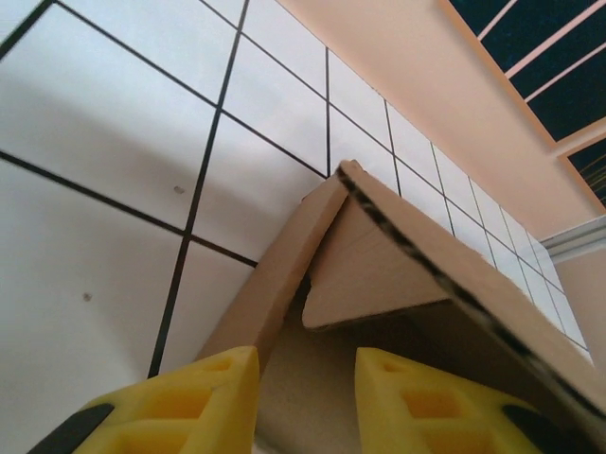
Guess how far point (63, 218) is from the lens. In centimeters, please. Somewhere near 14.9 centimeters.
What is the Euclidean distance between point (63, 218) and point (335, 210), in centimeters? 12.1 centimeters or so.
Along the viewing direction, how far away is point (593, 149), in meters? Point (593, 149) sits about 0.572 meters away.
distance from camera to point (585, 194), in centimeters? Estimated at 65.2 centimeters.
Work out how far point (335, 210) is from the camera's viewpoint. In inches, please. It's roughly 7.6 inches from the lens.
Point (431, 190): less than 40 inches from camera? yes
